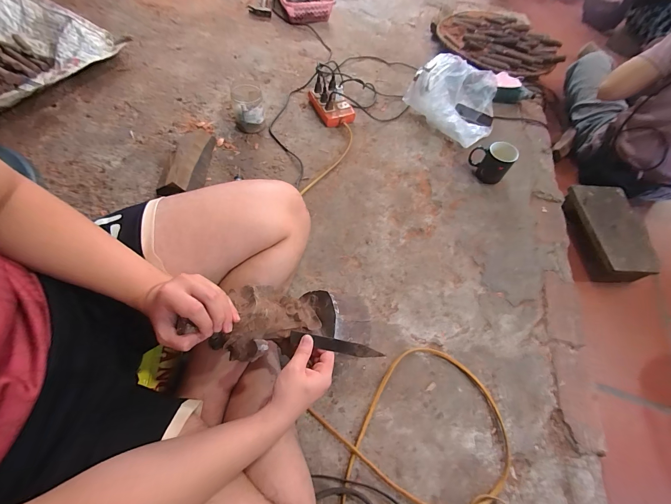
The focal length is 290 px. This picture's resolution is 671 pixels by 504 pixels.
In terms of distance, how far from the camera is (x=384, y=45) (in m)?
1.200

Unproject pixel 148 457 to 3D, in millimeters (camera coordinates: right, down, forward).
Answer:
(-211, 232, 327)

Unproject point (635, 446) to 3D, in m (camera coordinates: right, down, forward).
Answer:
(0.648, 0.419, 0.626)

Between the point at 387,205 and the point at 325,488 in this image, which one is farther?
the point at 387,205

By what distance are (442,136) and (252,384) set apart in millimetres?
909

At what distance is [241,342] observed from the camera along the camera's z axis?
0.407 meters

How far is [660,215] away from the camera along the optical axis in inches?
37.04

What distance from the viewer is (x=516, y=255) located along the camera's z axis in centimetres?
75.9

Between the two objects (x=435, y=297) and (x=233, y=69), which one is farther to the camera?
(x=233, y=69)

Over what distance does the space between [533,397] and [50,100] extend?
1.438 metres

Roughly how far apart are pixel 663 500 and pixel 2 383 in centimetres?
109.8

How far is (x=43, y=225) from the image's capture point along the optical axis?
333 mm

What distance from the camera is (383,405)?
22.97 inches

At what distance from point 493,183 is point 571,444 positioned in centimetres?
65.6

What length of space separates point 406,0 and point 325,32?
45.6 cm

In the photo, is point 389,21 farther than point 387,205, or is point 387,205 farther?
point 389,21

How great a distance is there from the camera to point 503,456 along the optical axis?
54.6 centimetres

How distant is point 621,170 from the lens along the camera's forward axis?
35.18 inches

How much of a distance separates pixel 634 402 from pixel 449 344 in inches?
18.17

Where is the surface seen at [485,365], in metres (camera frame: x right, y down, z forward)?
(0.325, 0.245, 0.626)

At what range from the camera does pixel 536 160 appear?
913mm

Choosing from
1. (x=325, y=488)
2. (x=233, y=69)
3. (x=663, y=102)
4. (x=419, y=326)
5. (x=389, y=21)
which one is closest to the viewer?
(x=325, y=488)

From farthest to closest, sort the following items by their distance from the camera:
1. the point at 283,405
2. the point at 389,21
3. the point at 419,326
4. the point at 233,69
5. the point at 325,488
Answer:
1. the point at 389,21
2. the point at 233,69
3. the point at 419,326
4. the point at 325,488
5. the point at 283,405
